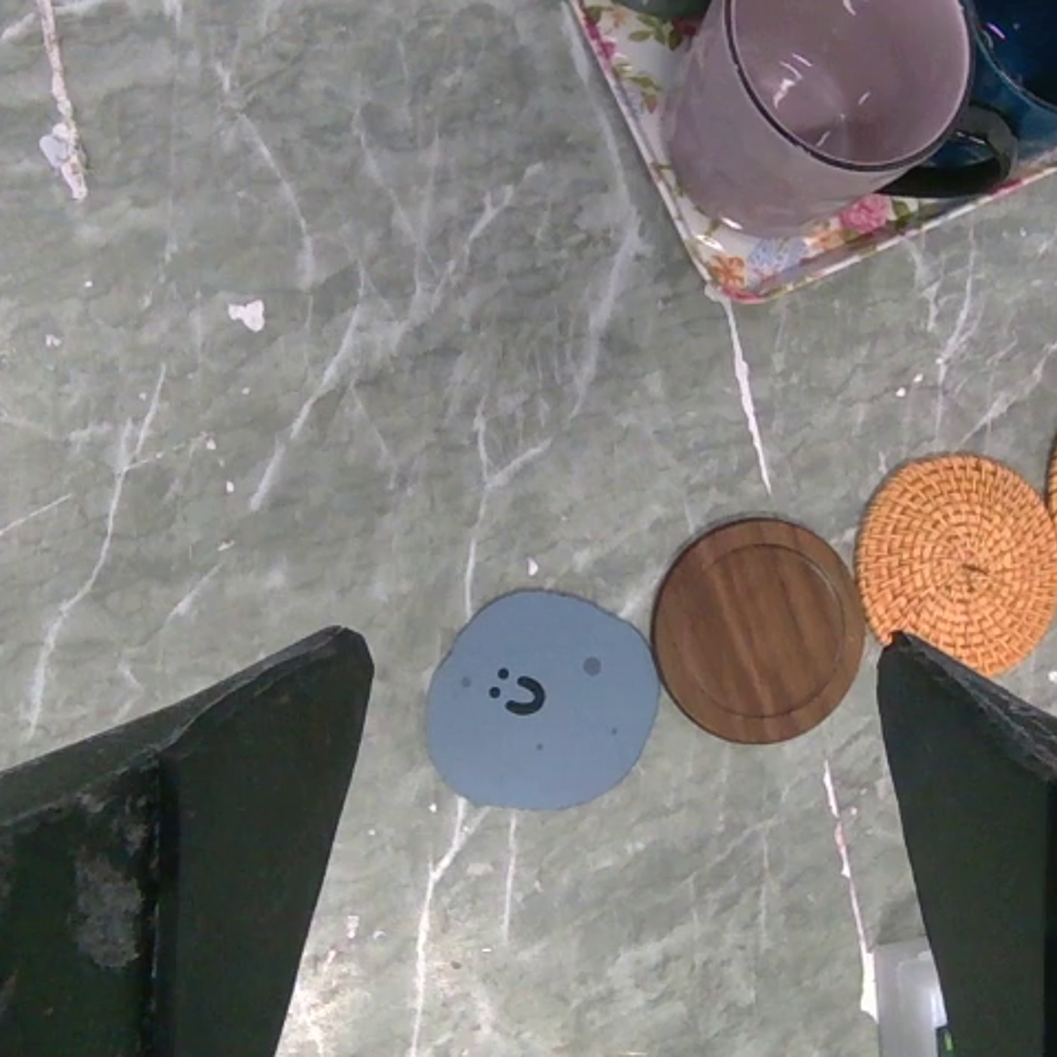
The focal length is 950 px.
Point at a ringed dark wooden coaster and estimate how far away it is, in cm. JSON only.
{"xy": [758, 622], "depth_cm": 38.0}
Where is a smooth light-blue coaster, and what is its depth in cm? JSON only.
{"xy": [545, 681], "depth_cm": 36.1}
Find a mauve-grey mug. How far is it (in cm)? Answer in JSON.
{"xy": [818, 104], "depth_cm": 37.1}
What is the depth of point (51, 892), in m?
0.073
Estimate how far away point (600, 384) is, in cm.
37.1
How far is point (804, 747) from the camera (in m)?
0.391
